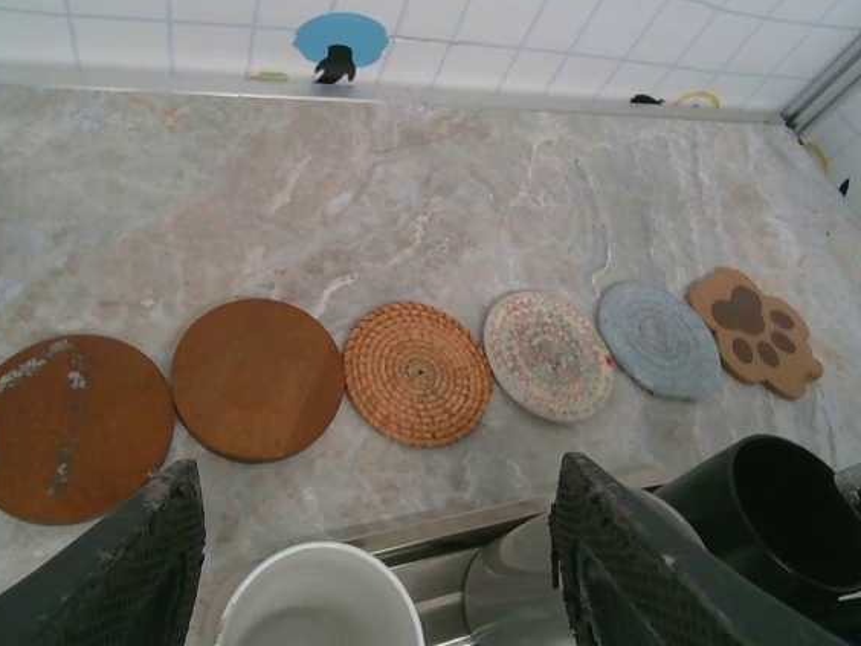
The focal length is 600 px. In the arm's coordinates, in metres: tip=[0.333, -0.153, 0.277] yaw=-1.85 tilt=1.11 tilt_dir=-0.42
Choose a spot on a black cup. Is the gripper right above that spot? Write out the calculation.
Black cup: pixel (779, 512)
Spot straight below the gripper: (247, 628)
Error right in the image ≈ 0.282 m
Error up in the image ≈ 0.056 m
Image right, in the arm's axes = (cos(yaw), sin(yaw)) = (cos(-1.85), sin(-1.85)) = (-0.276, -0.961)
Image up, in the arm's axes = (-sin(yaw), cos(yaw)) = (0.961, -0.276)
Move = error right * image right + error up * image up = 0.282 * (-0.276, -0.961) + 0.056 * (0.961, -0.276) = (-0.024, -0.286) m
Goal = tip + move = (0.333, -0.153) + (-0.024, -0.286) = (0.309, -0.439) m
Distance to move = sqrt((-0.024)^2 + (-0.286)^2) = 0.287 m
Lined up (within 0.02 m)? 0.287 >= 0.02, so no
